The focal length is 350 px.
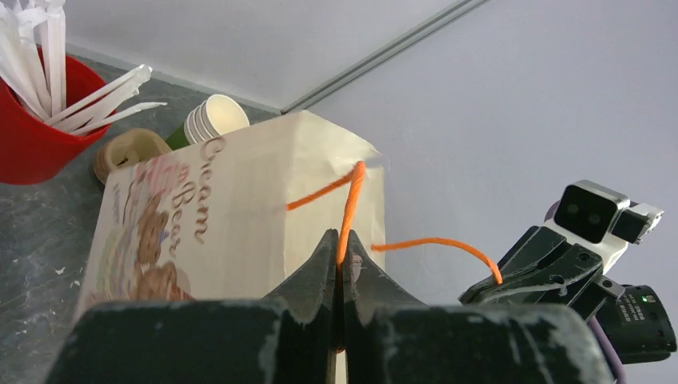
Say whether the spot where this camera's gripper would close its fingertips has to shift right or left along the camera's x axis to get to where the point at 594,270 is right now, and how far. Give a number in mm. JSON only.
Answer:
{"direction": "right", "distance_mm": 188}

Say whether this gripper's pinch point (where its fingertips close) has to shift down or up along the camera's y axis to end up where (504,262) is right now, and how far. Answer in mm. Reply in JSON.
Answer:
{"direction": "down", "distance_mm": 35}

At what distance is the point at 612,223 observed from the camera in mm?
275

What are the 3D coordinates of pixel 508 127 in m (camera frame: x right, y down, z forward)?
(0.364, -0.146, 0.767)

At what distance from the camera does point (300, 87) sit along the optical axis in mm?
955

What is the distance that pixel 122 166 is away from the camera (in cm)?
52.7

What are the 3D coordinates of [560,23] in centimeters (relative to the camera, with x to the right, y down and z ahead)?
(45.3, -35.6, 71.9)

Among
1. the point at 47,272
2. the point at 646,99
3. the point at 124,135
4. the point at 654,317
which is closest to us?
the point at 654,317

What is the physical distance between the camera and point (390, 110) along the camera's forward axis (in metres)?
0.90

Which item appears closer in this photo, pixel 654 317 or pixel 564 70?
pixel 654 317

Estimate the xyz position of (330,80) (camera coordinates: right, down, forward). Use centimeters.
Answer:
(-3.9, -31.4, 96.4)

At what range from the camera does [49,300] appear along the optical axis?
16.74 inches

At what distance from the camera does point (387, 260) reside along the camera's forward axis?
90.8 centimetres

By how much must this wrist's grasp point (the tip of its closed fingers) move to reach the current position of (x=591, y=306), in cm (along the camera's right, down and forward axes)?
(19.0, 6.8, 11.2)

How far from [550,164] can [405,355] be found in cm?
82.3

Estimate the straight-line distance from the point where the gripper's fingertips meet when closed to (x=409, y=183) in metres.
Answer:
0.75

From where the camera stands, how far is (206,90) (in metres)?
0.79

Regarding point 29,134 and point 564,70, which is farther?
point 564,70

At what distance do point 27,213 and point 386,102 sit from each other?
74.7 centimetres

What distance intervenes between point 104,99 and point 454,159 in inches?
27.14

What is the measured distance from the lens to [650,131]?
0.65 m

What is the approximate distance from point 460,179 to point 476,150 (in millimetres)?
77

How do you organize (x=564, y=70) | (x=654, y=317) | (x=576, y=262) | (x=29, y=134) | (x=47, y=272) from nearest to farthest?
1. (x=576, y=262)
2. (x=654, y=317)
3. (x=29, y=134)
4. (x=47, y=272)
5. (x=564, y=70)

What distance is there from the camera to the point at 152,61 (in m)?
0.67

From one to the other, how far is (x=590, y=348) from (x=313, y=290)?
6.0 cm

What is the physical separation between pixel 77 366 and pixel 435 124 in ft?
2.86

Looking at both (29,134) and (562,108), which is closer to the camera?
(29,134)
